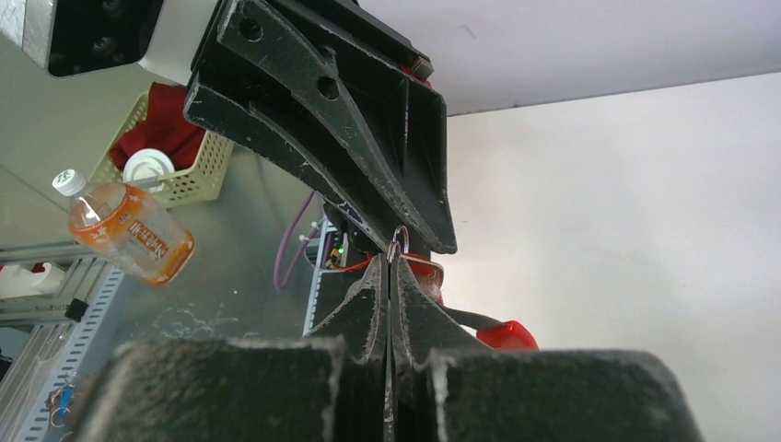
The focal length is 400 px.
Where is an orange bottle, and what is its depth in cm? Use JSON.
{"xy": [121, 223], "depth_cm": 50.9}
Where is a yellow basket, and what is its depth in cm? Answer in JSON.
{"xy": [191, 184], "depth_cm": 66.0}
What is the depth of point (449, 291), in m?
0.51
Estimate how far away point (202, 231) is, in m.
0.66
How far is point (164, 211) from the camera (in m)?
0.57
